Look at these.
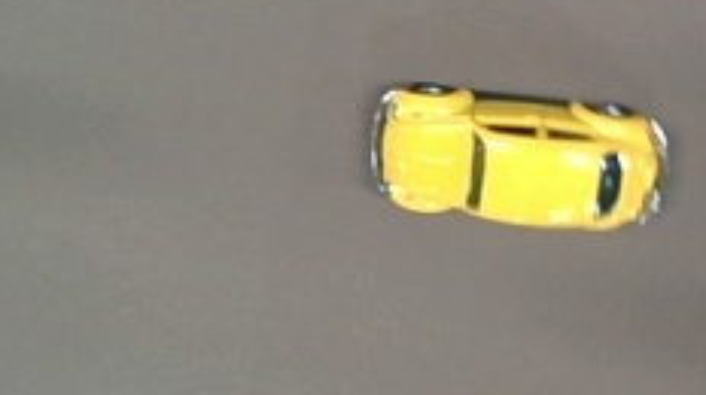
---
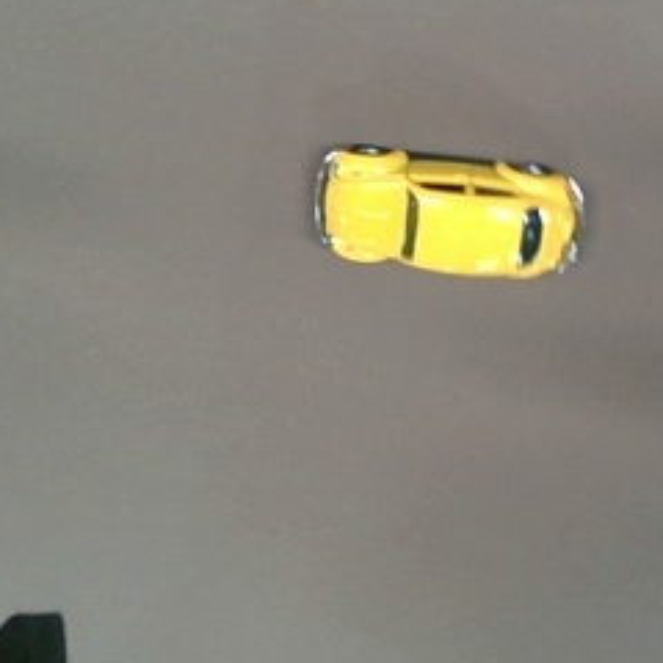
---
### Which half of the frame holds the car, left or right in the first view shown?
Right

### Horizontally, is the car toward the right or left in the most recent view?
Right

